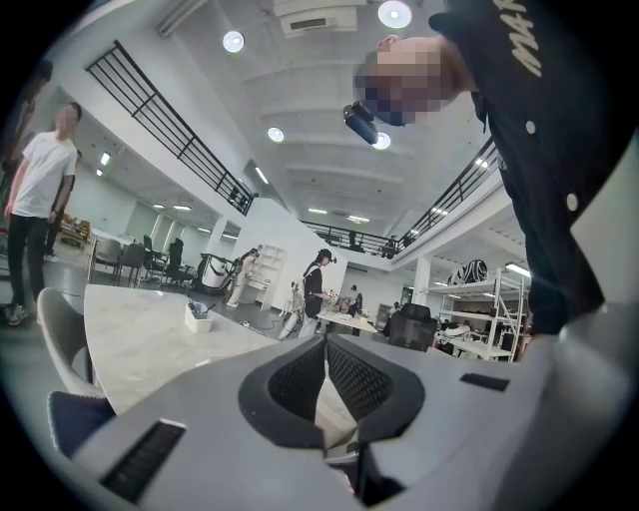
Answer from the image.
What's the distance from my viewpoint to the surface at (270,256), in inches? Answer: 175.3 in
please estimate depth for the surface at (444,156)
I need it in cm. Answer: 353.8 cm
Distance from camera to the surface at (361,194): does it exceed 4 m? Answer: Yep
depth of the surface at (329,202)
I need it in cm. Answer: 793.1 cm
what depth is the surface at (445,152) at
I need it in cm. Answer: 340.1 cm
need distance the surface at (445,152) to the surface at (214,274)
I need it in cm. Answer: 775.7 cm
